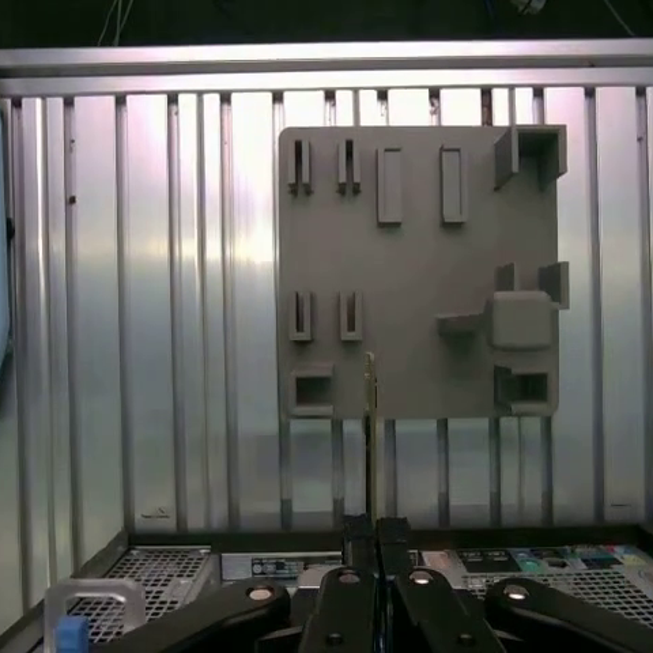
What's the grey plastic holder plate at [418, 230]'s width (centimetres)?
20.3 centimetres
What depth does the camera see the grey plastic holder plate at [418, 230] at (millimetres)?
401 millimetres
